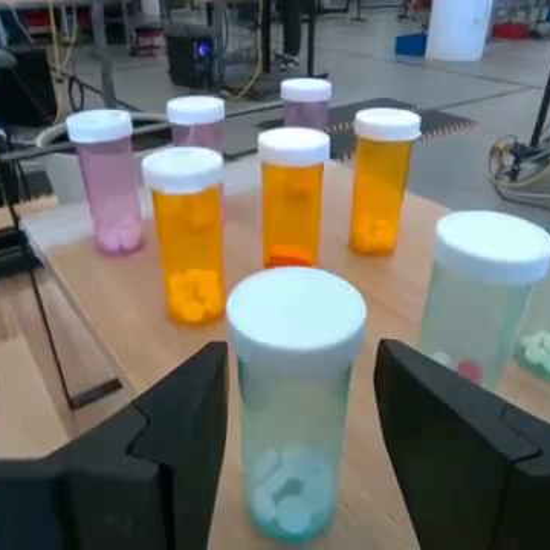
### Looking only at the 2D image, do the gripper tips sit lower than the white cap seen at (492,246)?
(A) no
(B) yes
(B)

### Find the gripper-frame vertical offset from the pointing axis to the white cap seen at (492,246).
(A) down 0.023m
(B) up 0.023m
(B)

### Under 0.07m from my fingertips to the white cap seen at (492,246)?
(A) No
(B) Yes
(B)

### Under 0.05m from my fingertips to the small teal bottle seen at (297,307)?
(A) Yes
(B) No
(A)

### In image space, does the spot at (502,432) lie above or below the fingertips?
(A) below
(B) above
(A)

